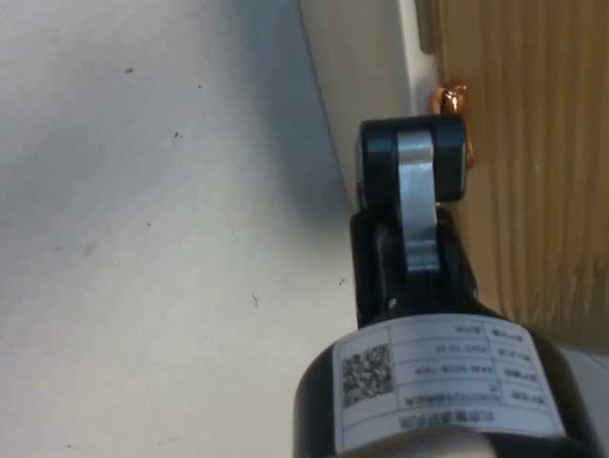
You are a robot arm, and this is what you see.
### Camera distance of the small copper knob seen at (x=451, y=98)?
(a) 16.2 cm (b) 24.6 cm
(b) 24.6 cm

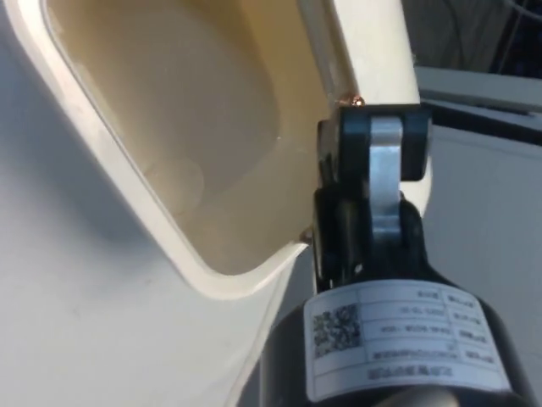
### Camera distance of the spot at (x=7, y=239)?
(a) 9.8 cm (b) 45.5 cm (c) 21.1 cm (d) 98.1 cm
(b) 45.5 cm

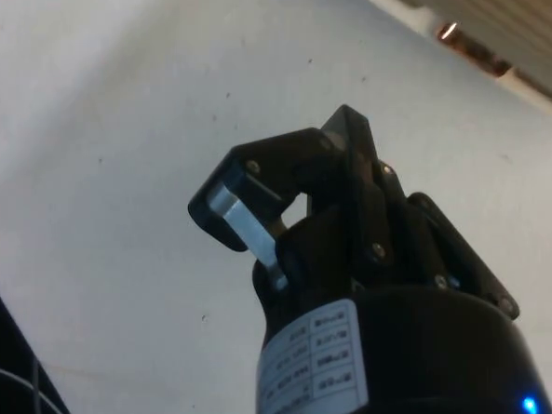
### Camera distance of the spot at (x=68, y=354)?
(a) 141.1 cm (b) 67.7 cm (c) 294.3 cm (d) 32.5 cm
(b) 67.7 cm

